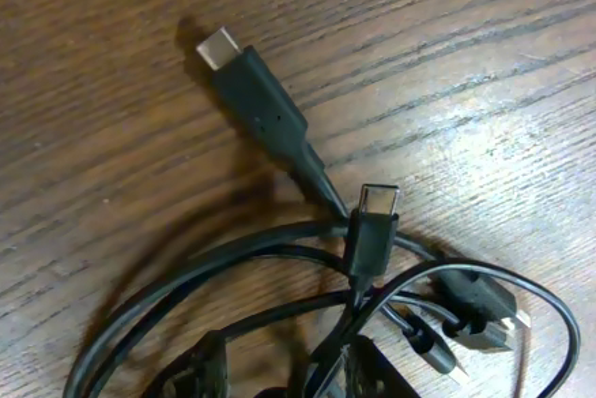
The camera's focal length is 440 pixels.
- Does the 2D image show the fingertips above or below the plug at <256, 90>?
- Below.
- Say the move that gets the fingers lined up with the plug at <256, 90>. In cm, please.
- 0.8 cm left, 5.0 cm up.
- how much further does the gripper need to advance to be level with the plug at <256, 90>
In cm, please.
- Approximately 3.1 cm.
